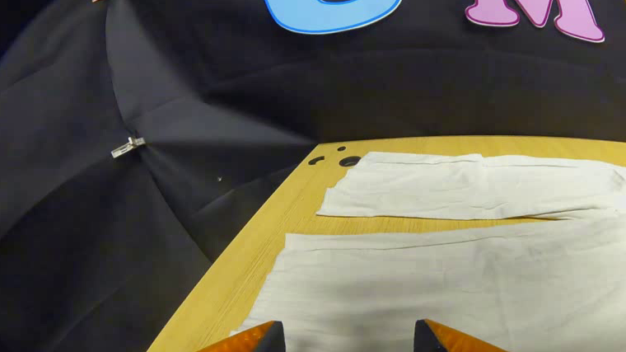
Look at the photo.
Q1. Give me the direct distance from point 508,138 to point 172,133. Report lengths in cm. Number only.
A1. 81.8

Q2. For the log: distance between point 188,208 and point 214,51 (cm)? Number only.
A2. 46.6

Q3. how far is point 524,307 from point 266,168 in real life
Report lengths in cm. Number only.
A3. 67.9

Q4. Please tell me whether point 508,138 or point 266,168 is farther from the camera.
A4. point 266,168

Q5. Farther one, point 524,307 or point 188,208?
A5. point 188,208

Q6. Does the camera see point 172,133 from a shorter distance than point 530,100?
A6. No.

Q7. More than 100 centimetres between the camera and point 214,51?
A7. No.

